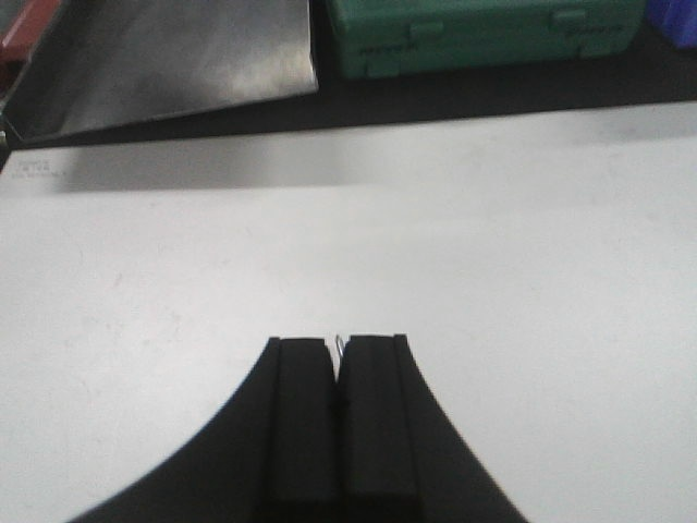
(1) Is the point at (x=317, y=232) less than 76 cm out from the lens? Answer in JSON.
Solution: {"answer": true}
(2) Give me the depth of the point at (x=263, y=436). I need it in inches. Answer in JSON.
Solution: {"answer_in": 3.2}
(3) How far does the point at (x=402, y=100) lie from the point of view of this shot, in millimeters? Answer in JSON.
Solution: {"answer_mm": 626}
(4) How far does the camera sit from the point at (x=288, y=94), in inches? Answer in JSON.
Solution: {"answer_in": 20.6}
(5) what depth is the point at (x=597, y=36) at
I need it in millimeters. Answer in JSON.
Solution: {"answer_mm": 612}
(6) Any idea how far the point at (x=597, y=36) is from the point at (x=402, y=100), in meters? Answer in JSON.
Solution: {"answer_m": 0.228}
